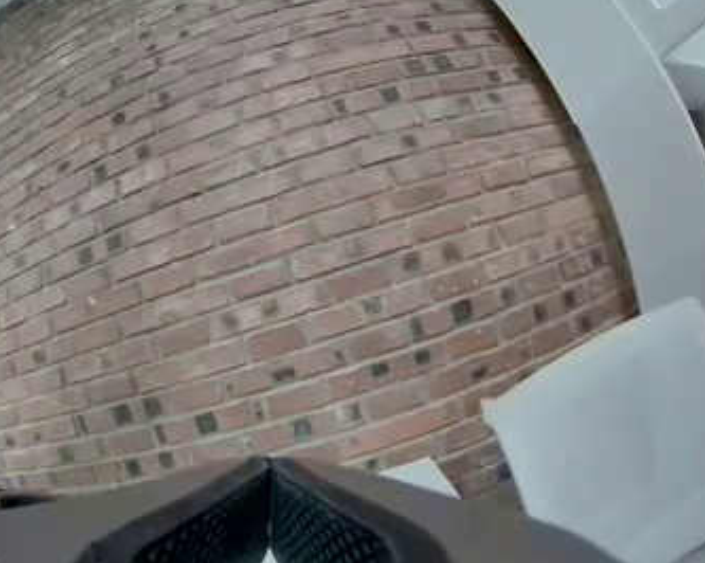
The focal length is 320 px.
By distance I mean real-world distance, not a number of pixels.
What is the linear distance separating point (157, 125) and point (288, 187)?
1.097 feet

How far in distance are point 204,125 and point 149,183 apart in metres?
0.170

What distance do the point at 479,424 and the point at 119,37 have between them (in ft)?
4.143

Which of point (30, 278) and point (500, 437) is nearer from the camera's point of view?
point (500, 437)

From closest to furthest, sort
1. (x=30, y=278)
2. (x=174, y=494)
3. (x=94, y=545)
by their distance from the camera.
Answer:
1. (x=94, y=545)
2. (x=174, y=494)
3. (x=30, y=278)

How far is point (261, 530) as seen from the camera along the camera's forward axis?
0.263ft

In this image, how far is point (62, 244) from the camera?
0.517m

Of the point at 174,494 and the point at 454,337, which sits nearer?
the point at 174,494

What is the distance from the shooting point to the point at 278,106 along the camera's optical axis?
622mm

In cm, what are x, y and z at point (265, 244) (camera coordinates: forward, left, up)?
(58.5, 16.0, 7.2)

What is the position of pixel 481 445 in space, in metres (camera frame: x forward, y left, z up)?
(0.608, -0.275, -0.322)

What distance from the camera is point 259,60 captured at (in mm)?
630

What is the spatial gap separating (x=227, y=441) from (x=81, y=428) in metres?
0.344

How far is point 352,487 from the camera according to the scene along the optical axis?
0.254 feet

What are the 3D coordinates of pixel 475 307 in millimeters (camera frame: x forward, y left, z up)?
(633, -241, -49)

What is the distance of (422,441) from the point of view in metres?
0.591

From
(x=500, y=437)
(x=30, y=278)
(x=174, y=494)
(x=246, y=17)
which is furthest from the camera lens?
(x=246, y=17)

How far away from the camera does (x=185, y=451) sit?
20.34 inches

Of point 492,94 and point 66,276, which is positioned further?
point 492,94

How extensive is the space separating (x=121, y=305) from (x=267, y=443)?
0.407m

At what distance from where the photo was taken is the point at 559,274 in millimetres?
673

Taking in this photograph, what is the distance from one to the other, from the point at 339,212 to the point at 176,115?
1.374ft

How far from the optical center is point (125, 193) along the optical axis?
553 millimetres
